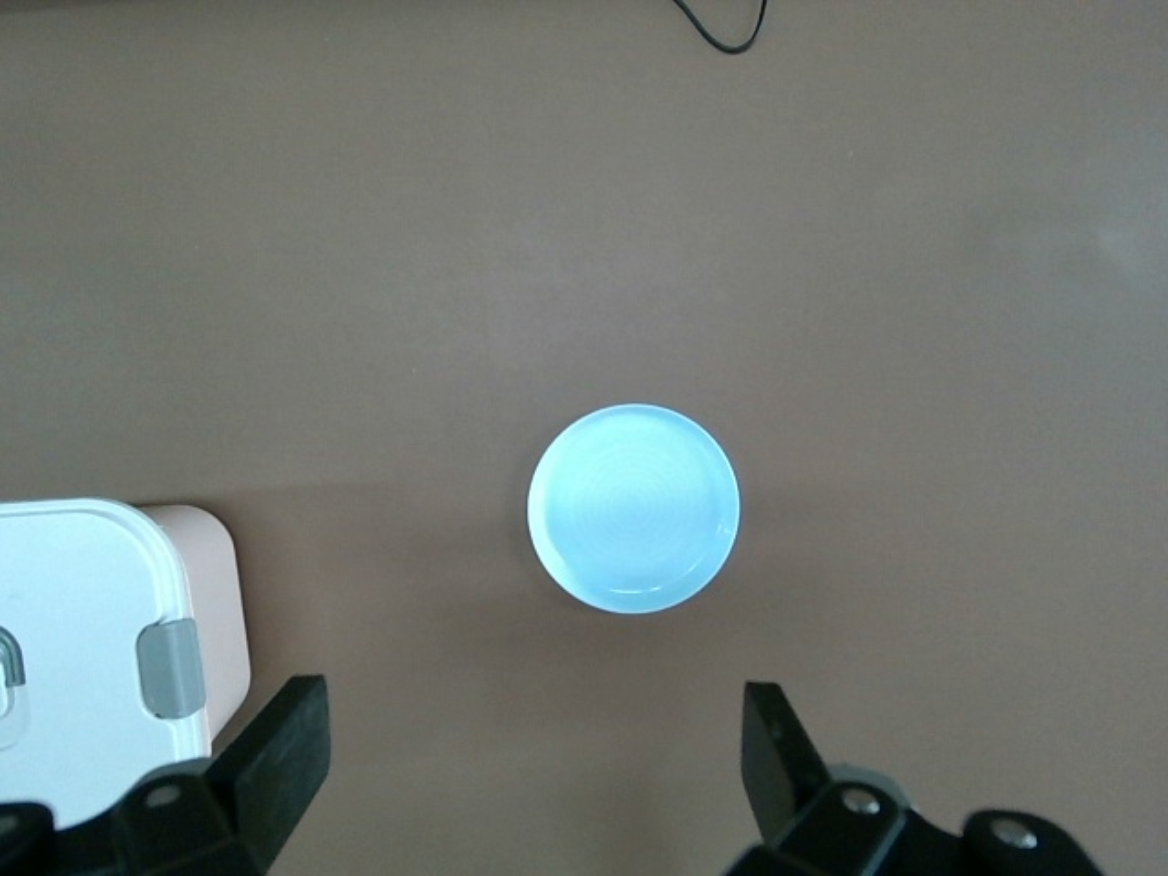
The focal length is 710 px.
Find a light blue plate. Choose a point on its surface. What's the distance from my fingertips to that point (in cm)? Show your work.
Where the fingertips would meet: pixel (542, 697), depth ≈ 16.4 cm
Light blue plate: pixel (634, 488), depth ≈ 62.2 cm
Forward = object depth - fingertip depth = 62.2 - 16.4 = 45.8 cm
Right of the fingertips ≈ 5.1 cm
Down from the fingertips ≈ -1.8 cm
Distance = √(forward² + right² + down²) = √(45.8² + 5.1² + (-1.8)²) = 46.1 cm
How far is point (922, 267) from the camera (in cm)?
61.9
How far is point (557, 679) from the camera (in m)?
0.64
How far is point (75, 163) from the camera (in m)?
0.59
